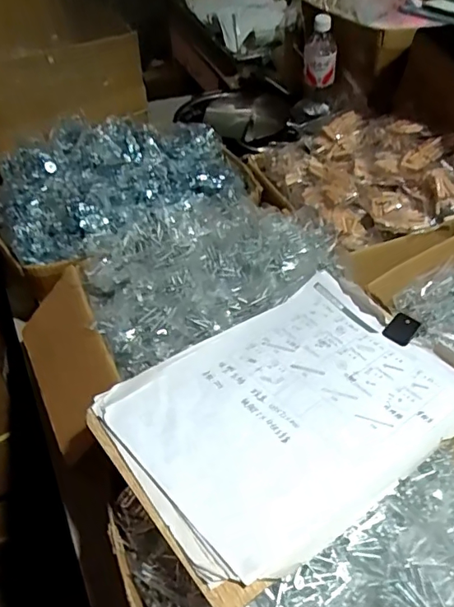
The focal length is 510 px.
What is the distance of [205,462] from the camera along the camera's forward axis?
0.414 metres

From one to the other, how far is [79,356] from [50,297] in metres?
0.085

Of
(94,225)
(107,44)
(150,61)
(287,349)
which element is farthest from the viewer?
(150,61)

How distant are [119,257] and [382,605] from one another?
19.04 inches

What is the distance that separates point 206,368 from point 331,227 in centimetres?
31.5

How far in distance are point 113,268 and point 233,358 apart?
0.230m

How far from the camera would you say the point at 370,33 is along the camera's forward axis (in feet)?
3.006

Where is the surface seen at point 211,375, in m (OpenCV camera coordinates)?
(-0.014, 0.070, 0.485)

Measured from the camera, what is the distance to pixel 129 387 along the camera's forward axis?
0.479 m

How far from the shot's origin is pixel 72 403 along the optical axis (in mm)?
667

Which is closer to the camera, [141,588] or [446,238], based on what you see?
[141,588]

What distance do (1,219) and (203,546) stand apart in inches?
21.16

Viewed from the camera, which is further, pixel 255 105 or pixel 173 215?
pixel 255 105

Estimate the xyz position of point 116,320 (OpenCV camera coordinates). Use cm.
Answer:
(-12.4, 2.2, 59.0)

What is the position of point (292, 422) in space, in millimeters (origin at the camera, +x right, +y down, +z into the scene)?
(58, 107, 440)

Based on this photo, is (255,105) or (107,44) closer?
(107,44)

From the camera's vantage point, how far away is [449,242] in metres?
0.722

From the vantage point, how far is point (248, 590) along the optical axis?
1.100ft

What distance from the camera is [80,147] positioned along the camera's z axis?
75.5cm

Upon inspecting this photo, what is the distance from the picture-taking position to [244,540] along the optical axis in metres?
0.356

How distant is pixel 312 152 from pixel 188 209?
0.240 metres

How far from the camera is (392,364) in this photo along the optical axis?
48.9 centimetres

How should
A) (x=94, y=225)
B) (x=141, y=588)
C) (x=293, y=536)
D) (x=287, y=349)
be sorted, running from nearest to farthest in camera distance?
1. (x=293, y=536)
2. (x=141, y=588)
3. (x=287, y=349)
4. (x=94, y=225)
